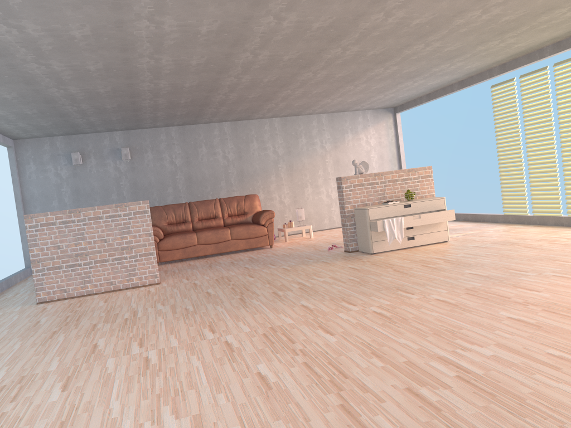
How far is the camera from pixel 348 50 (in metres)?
5.66

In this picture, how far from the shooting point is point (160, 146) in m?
9.67

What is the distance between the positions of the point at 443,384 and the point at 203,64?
14.3 ft

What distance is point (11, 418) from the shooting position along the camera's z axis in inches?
99.2

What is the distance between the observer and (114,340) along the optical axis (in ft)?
12.4

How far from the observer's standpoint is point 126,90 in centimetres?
624

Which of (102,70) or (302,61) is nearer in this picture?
(102,70)

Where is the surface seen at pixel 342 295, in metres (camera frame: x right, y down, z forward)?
(0.50, 0.71, 4.35)

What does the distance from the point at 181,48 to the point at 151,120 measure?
4082 millimetres

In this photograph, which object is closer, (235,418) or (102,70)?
(235,418)

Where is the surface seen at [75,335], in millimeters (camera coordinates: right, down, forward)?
(-1731, 1005, 4078)

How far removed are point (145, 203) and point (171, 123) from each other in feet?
11.8

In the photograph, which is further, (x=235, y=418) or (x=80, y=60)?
(x=80, y=60)

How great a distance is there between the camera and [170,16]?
156 inches

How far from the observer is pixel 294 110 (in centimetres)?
961

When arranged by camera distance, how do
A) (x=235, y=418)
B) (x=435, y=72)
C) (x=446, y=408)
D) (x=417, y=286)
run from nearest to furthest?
(x=446, y=408), (x=235, y=418), (x=417, y=286), (x=435, y=72)

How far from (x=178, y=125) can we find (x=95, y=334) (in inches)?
248

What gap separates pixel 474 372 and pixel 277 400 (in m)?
0.96

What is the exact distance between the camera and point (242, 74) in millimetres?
6170

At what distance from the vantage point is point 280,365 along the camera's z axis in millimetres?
2801

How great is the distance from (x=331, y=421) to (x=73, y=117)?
6.94m

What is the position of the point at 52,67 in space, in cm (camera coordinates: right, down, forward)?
(-232, -146, 491)

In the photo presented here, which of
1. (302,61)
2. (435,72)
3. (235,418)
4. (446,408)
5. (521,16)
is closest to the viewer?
(446,408)
